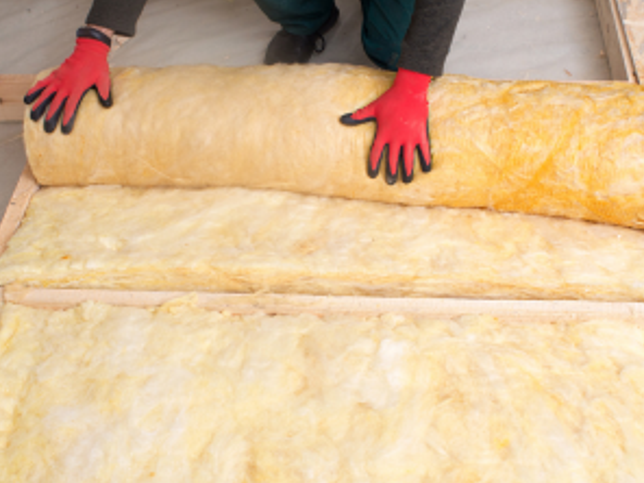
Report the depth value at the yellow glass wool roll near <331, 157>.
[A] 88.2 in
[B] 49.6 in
[B] 49.6 in
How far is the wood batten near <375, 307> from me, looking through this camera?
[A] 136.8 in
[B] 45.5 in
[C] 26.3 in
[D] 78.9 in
[B] 45.5 in
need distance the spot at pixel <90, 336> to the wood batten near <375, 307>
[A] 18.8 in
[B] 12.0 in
[A] 18.8 in
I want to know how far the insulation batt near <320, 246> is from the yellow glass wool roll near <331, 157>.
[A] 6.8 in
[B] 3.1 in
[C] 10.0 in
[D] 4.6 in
[A] 6.8 in
